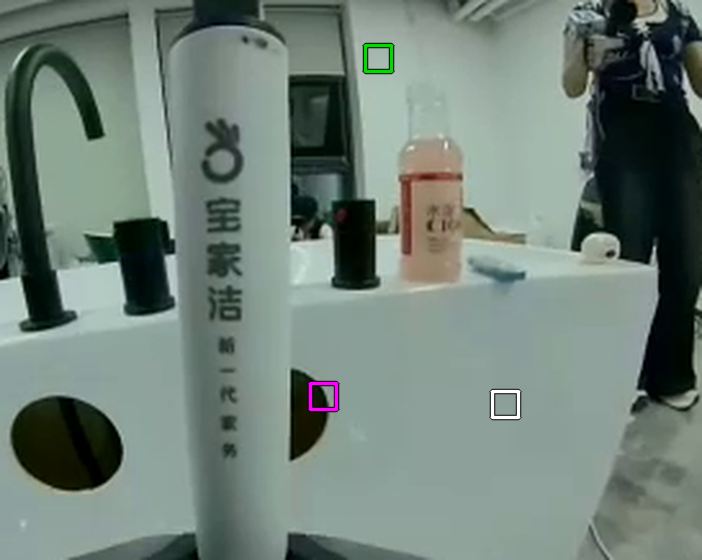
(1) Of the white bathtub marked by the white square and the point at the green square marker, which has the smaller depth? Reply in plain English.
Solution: The white bathtub marked by the white square is nearer the lens.
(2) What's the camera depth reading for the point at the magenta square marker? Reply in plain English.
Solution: I'd say 34.4 cm.
